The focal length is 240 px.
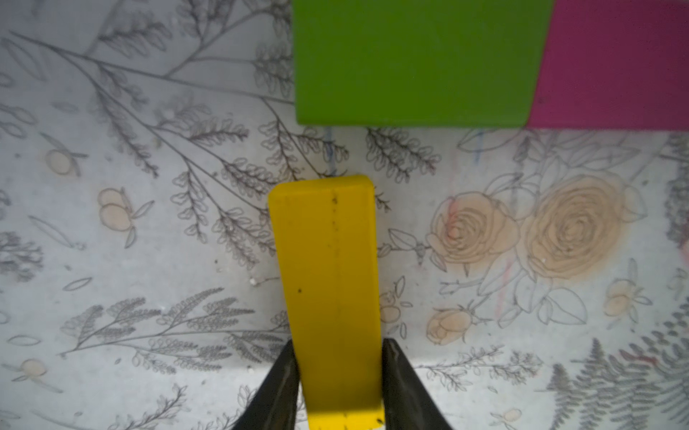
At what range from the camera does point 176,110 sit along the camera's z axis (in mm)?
70

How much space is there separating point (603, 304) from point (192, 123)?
0.169m

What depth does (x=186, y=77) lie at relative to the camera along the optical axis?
68 millimetres

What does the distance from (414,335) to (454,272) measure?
0.099ft

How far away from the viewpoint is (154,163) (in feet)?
0.243

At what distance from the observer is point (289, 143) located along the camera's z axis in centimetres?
7.5

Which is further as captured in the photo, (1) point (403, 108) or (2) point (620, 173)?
(2) point (620, 173)

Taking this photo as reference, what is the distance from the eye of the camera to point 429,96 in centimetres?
6.0

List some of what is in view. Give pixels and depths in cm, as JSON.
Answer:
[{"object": "long yellow block", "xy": [327, 279], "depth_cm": 7.5}, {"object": "green block", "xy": [413, 60], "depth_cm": 5.8}, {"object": "magenta block", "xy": [614, 63], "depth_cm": 6.2}]

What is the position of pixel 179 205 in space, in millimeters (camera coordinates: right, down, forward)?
(-52, -3, 78)

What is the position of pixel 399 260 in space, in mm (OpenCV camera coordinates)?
(22, 16, 90)

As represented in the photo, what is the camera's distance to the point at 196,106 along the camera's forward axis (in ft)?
0.231

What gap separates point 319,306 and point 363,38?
0.070 meters

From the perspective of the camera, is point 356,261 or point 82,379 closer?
point 356,261

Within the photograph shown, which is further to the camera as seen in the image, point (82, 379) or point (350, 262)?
point (82, 379)

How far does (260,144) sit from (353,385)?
0.084 m

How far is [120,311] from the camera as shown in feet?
0.289

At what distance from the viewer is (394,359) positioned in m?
0.081
